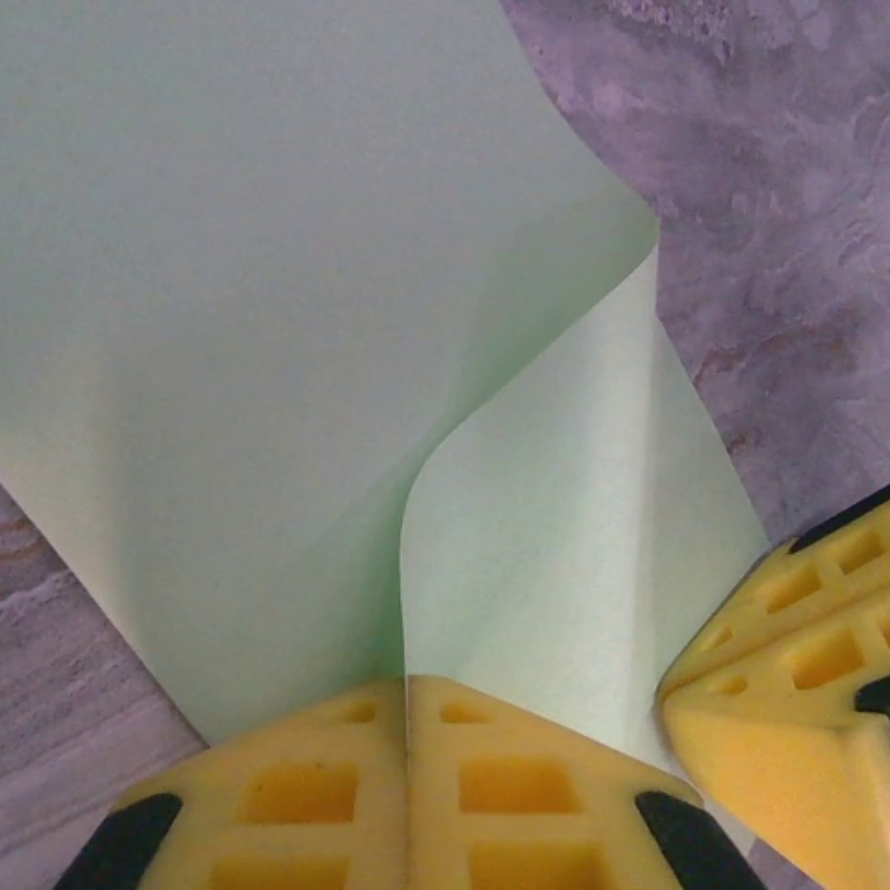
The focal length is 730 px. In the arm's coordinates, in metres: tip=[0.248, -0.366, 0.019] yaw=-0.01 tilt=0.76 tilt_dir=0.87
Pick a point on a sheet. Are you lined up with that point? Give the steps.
Sheet: at (217, 334)
Where the gripper would land if it went straight down: (393, 715)
Gap right in the picture ≈ -0.024 m
Gap up in the picture ≈ 0.047 m
Picture right, in the arm's axes = (cos(yaw), sin(yaw)) = (cos(-0.01), sin(-0.01)) = (1.000, -0.010)
Picture up, in the arm's axes = (-sin(yaw), cos(yaw)) = (0.010, 1.000)
Move = gap right × picture right + gap up × picture up = -0.024 × (1.000, -0.010) + 0.047 × (0.010, 1.000) = (-0.024, 0.047) m
Goal = tip + move = (0.248, -0.366) + (-0.024, 0.047) = (0.224, -0.319) m
Length of the move = √((-0.024)² + 0.047²) = 0.053 m
Lined up (within 0.02 m)? 0.053 ≥ 0.02, so no
